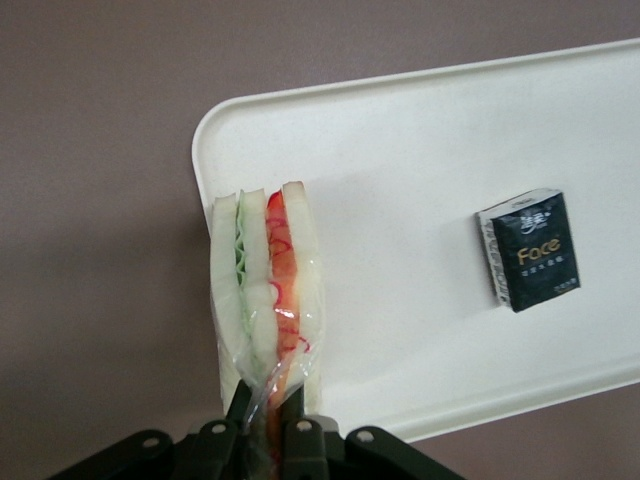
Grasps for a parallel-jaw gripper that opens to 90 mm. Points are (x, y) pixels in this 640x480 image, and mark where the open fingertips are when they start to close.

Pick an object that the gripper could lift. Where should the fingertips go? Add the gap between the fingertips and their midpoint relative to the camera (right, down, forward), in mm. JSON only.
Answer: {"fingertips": [[472, 281], [574, 226]], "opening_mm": 89, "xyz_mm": [150, 7, 288]}

